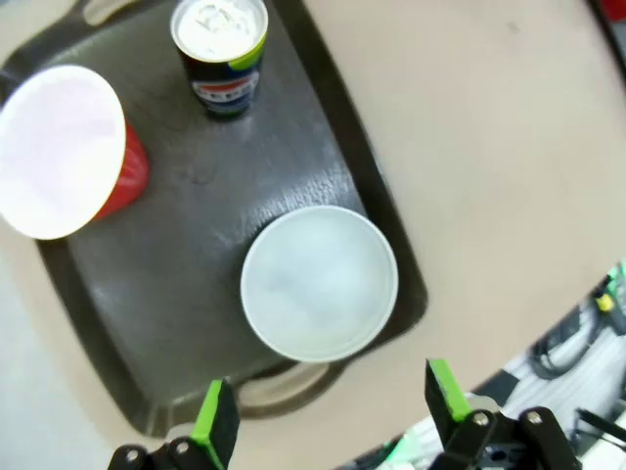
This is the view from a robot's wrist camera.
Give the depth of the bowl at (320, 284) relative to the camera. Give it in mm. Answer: 289
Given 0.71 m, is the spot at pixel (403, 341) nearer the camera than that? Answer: Yes.
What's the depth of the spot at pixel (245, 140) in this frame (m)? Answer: 0.288
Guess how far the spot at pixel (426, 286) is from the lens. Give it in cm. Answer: 33.5
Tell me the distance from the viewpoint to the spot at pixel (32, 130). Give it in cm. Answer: 14.8
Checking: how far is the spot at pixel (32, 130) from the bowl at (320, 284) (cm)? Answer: 23.6
